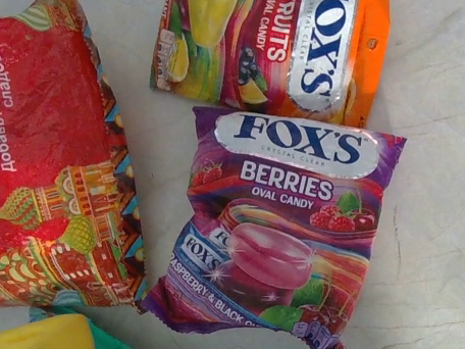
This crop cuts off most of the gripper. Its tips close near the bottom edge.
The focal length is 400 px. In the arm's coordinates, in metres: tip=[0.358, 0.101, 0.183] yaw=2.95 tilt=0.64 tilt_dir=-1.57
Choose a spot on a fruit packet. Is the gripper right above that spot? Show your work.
Fruit packet: pixel (265, 32)
Where the gripper would land: (320, 288)
Error right in the picture ≈ -0.029 m
Error up in the picture ≈ 0.147 m
Picture right, in the arm's axes = (cos(yaw), sin(yaw)) = (cos(2.95), sin(2.95)) = (-0.982, 0.190)
Picture up, in the arm's axes = (-sin(yaw), cos(yaw)) = (-0.190, -0.982)
Move = error right * picture right + error up * picture up = -0.029 * (-0.982, 0.190) + 0.147 * (-0.190, -0.982) = (0.001, -0.150) m
New position = tip + move = (0.358, 0.101) + (0.001, -0.150) = (0.359, -0.049) m
Length of the move = sqrt(0.001^2 + (-0.150)^2) = 0.150 m
Lined up (within 0.02 m)? 0.150 >= 0.02, so no
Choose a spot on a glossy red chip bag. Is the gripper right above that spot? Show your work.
Glossy red chip bag: pixel (50, 226)
Where the gripper would land: (320, 288)
Error right in the picture ≈ -0.161 m
Error up in the picture ≈ 0.035 m
Picture right, in the arm's axes = (cos(yaw), sin(yaw)) = (cos(2.95), sin(2.95)) = (-0.982, 0.190)
Picture up, in the arm's axes = (-sin(yaw), cos(yaw)) = (-0.190, -0.982)
Move = error right * picture right + error up * picture up = -0.161 * (-0.982, 0.190) + 0.035 * (-0.190, -0.982) = (0.151, -0.065) m
New position = tip + move = (0.358, 0.101) + (0.151, -0.065) = (0.509, 0.036) m
Length of the move = sqrt(0.151^2 + (-0.065)^2) = 0.164 m
Lined up (within 0.02 m)? 0.164 >= 0.02, so no
